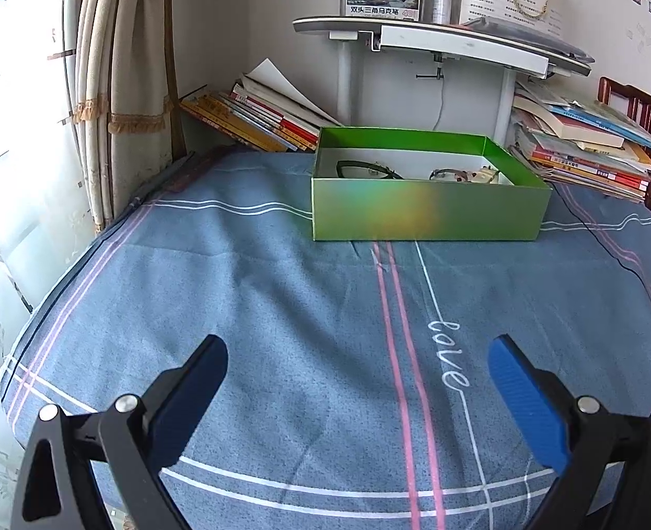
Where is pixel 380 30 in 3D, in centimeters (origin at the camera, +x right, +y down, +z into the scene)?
(6.5, -30.3, 33.1)

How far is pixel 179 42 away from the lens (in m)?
0.435

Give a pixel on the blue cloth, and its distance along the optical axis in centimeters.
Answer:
(304, 311), 26.8 centimeters

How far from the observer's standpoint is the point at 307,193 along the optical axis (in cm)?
44.3

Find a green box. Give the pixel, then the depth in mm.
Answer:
(430,214), 321 mm

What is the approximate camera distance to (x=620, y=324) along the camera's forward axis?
0.222 meters

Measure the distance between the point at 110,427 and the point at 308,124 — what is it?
55.7 centimetres

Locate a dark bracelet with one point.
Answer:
(364, 170)

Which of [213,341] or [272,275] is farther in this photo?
[272,275]

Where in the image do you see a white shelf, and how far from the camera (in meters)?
[439, 36], 0.314 meters

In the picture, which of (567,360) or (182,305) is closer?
(567,360)

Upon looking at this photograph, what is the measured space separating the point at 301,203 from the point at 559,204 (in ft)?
1.344

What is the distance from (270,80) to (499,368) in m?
0.528

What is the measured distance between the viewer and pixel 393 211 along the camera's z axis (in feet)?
1.052

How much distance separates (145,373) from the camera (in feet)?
0.707

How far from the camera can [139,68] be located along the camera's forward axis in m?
0.327

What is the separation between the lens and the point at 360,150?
0.479 m

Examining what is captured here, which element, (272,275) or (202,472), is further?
(272,275)

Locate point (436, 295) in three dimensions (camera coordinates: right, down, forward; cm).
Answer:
(10.0, 2.8, 28.0)

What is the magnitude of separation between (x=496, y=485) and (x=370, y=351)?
0.136 m

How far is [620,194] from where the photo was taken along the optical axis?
1.425ft
